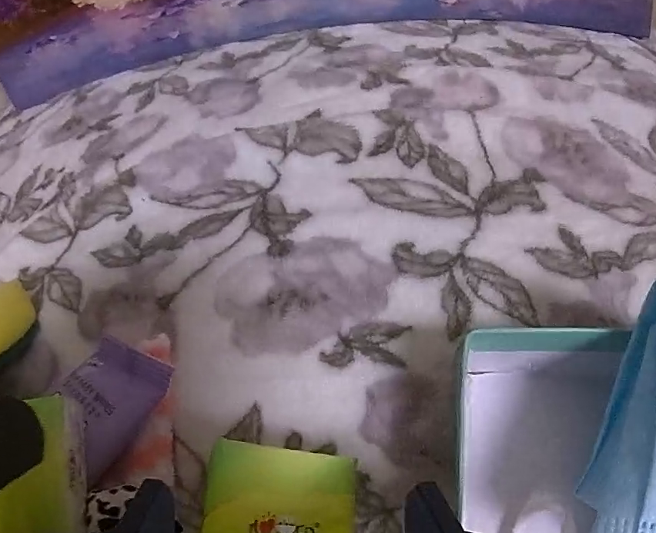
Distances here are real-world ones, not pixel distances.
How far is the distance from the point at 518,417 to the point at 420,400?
3.7cm

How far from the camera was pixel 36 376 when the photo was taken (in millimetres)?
196

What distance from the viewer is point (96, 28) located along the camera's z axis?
333mm

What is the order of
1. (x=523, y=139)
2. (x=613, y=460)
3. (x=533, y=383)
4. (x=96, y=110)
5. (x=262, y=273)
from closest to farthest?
(x=613, y=460)
(x=533, y=383)
(x=262, y=273)
(x=523, y=139)
(x=96, y=110)

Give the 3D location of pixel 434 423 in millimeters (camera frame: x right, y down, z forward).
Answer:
(39, 55, 160)

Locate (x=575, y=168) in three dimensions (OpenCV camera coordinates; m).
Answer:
(0.130, -0.057, 0.224)

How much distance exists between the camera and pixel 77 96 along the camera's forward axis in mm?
357

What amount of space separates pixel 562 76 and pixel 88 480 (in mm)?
345

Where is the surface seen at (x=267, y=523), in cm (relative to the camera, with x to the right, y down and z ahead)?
(-1.7, 7.3, 12.0)

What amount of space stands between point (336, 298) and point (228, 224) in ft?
0.234

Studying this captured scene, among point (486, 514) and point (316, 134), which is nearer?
point (486, 514)

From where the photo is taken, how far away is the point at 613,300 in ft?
0.584

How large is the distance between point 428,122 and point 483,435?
0.558ft

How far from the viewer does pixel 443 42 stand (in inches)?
12.17

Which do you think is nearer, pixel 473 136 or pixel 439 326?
pixel 439 326

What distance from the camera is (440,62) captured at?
0.292 meters

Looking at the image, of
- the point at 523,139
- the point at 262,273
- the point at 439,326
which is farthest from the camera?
the point at 523,139

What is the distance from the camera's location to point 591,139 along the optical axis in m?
0.236

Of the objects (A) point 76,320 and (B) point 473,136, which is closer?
(A) point 76,320

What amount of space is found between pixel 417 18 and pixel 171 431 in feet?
1.109

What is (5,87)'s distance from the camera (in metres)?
0.359

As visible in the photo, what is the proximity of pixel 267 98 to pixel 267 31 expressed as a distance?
0.100 metres

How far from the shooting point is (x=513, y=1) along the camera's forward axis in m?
0.313
